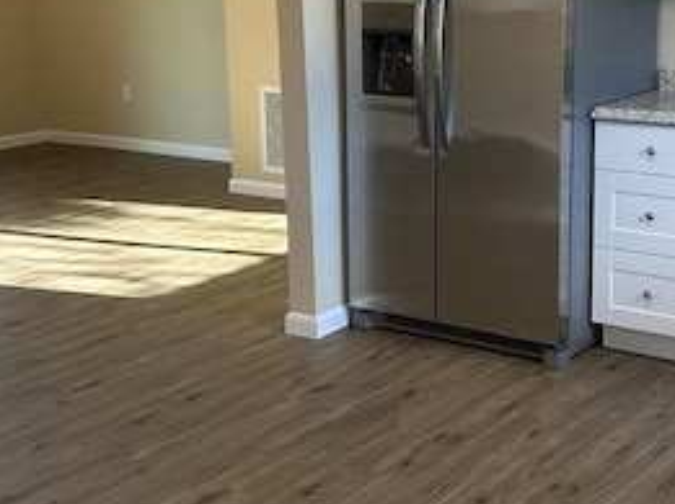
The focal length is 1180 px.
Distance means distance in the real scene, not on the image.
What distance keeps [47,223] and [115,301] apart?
5.28 feet

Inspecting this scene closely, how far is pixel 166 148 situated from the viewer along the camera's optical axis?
835 cm

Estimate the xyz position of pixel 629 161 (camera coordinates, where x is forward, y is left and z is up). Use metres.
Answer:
(3.93, -1.00, 0.31)

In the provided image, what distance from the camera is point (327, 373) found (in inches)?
163

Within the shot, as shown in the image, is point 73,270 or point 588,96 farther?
point 73,270

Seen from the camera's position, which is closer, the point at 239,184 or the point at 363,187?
the point at 363,187

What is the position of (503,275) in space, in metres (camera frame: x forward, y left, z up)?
(4.13, -0.58, -0.08)

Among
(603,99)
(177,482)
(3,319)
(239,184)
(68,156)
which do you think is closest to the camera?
(177,482)

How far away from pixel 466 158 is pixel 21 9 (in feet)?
18.2

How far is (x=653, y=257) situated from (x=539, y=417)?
2.39 feet

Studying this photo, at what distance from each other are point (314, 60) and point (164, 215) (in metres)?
2.54

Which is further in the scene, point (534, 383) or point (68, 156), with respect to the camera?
point (68, 156)

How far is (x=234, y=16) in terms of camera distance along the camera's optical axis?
22.5 ft

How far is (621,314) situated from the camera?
409cm

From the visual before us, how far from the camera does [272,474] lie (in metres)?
3.39

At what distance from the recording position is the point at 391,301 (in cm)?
445

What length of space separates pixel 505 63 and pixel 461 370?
1075 mm

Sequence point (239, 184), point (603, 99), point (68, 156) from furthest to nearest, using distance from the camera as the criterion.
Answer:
point (68, 156) > point (239, 184) > point (603, 99)

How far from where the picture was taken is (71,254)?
19.3 feet

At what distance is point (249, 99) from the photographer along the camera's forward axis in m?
6.92

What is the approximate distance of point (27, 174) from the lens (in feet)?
25.7

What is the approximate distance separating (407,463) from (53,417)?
1.19 m

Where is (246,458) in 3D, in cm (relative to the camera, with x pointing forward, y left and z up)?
(350, 25, -59)
